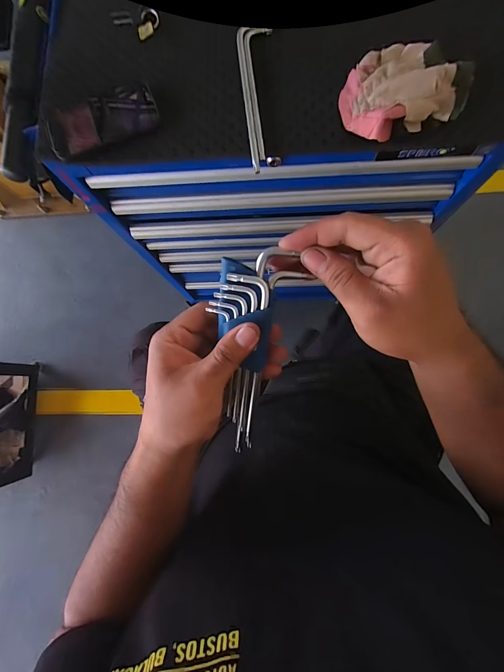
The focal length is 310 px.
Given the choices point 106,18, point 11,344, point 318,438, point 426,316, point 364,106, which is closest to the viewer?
point 426,316

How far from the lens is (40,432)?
1352 millimetres

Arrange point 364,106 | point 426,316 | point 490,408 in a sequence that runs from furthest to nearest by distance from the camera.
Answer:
point 364,106 → point 490,408 → point 426,316

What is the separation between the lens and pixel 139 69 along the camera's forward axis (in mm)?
454

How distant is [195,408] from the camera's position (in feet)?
0.74

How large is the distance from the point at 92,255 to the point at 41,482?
106.1 cm

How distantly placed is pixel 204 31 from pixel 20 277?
1582mm

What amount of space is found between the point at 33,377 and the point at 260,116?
4.686 feet

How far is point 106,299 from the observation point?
165.4 cm

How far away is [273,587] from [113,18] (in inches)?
29.54

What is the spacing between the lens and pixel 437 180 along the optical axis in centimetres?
53.3

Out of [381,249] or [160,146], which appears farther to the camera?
[160,146]

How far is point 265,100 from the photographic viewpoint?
1.427ft

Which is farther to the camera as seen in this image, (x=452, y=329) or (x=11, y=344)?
(x=11, y=344)

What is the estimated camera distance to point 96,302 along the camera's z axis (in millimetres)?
1628

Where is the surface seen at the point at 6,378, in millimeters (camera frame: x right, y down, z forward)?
(-1071, 183, 1363)

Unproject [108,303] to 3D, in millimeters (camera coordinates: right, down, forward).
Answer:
(-760, -175, 1663)

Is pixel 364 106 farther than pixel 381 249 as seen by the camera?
Yes

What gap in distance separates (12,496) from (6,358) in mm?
649

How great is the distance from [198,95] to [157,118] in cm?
6.8

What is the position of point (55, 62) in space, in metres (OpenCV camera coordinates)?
(-0.302, -0.420, 0.481)

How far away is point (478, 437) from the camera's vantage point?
255 millimetres

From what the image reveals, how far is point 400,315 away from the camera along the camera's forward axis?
192 millimetres
